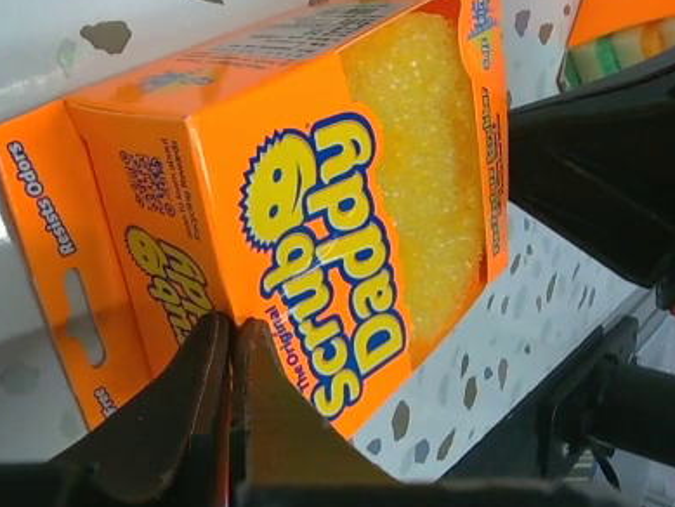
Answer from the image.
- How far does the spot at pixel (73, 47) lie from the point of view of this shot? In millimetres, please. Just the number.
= 141
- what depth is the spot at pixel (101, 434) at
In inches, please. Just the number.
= 3.3
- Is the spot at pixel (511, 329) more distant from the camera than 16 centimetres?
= Yes.
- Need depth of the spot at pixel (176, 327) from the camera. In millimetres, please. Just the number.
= 155
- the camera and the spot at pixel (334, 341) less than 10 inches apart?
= Yes.
